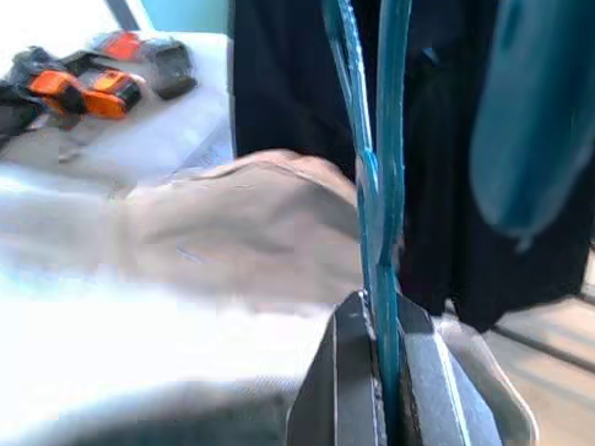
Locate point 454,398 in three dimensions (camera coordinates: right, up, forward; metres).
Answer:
(0.023, -0.025, 0.069)

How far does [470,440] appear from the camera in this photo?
0.209 ft

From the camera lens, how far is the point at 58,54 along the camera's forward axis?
47.93 inches

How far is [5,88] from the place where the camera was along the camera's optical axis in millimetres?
1136

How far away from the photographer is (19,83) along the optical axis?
44.62 inches

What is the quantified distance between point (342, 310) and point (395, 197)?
0.85 inches

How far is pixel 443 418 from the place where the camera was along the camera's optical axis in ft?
0.215

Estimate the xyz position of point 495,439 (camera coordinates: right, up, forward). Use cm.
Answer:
(2.7, -3.0, 6.5)

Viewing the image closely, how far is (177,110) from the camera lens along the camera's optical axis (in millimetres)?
1034

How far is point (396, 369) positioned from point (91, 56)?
130.0 cm

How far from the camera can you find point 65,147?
105.8cm

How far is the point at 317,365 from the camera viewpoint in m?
0.079

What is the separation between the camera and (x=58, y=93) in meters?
1.067

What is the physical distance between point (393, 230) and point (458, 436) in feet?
0.107

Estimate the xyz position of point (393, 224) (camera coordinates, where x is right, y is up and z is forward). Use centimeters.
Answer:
(1.6, 0.0, 8.0)

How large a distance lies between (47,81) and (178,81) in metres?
0.286
